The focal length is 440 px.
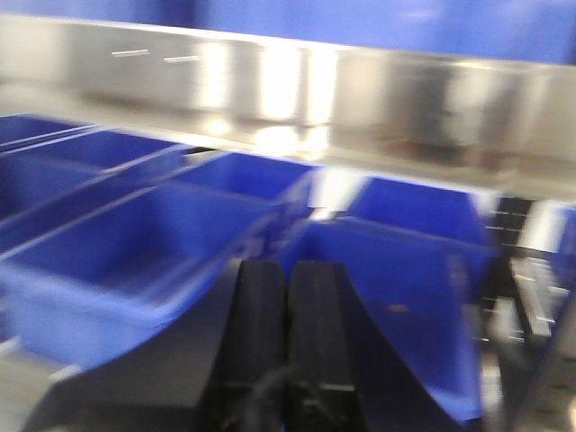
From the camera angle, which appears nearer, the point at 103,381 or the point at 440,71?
the point at 103,381

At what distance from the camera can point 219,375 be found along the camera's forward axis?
77 mm

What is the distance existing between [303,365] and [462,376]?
2.439ft

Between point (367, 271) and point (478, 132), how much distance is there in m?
0.68

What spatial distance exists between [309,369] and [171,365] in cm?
2.5

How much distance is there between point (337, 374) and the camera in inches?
3.10

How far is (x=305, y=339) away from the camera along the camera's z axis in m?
0.09

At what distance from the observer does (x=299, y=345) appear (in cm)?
8.8

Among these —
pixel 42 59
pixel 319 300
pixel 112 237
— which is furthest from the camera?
pixel 112 237

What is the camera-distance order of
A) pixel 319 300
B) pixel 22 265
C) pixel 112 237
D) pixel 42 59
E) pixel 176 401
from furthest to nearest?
pixel 112 237, pixel 22 265, pixel 42 59, pixel 319 300, pixel 176 401

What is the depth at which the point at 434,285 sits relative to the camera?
0.98 m

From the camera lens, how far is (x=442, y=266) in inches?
38.30

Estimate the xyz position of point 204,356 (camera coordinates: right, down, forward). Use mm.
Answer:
(-13, 28, 77)

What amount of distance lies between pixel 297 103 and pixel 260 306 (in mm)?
350

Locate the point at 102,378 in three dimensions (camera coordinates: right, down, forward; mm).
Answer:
(-26, 27, 66)

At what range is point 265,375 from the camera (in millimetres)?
84

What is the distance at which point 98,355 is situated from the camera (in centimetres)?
73.3

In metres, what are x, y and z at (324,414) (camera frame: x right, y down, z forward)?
(0.008, 0.038, 0.077)

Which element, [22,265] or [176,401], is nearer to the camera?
[176,401]

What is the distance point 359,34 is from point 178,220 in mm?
710

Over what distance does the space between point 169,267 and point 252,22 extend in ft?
2.24

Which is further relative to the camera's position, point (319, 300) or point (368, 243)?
point (368, 243)

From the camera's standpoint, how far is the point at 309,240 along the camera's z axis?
1058 millimetres
